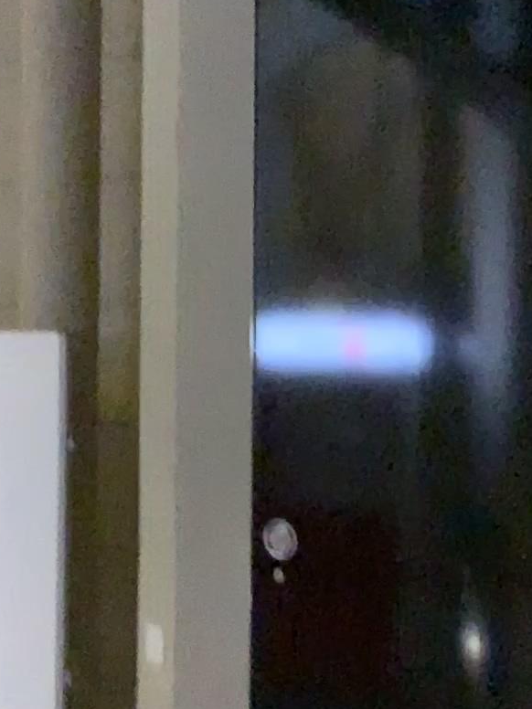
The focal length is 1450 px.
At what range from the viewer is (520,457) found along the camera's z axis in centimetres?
300

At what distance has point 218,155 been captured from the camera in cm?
330

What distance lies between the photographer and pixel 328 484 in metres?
3.17

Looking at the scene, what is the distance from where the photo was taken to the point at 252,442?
3248 millimetres

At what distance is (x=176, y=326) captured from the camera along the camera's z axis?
340 cm

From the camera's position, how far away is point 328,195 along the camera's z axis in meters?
3.17

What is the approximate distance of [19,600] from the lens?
3.87 meters

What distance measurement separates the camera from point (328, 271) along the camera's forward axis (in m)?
3.17
